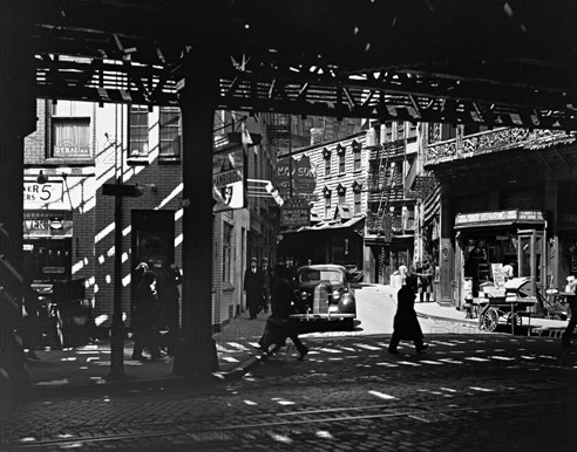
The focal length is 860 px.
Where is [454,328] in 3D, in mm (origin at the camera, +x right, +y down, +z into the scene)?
(5242, 3242, 26940)

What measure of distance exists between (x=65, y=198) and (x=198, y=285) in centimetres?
849

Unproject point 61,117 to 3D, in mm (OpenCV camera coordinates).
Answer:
(-5643, -2699, 21463)

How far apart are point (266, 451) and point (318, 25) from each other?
6.93 m

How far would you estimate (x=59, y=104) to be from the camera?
70.0ft

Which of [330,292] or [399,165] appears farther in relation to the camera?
[399,165]

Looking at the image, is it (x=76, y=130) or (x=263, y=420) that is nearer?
(x=263, y=420)

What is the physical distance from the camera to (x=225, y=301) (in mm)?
26203

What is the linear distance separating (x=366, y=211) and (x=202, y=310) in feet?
181

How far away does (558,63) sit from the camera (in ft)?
47.7

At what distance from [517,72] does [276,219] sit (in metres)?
39.4

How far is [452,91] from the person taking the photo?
16762mm

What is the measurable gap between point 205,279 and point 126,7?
4494 mm

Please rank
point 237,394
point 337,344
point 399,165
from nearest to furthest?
point 237,394, point 337,344, point 399,165

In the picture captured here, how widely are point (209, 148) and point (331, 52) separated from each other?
2.61 m

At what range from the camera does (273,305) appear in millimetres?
17469

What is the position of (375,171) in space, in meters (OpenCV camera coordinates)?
(6.77, -4.23, 66.22)

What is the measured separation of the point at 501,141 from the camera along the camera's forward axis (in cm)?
3317

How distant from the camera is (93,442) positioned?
29.4ft

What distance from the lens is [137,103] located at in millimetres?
17096

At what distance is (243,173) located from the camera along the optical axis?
15400 mm

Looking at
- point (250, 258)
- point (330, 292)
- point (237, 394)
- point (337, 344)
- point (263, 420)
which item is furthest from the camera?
point (250, 258)
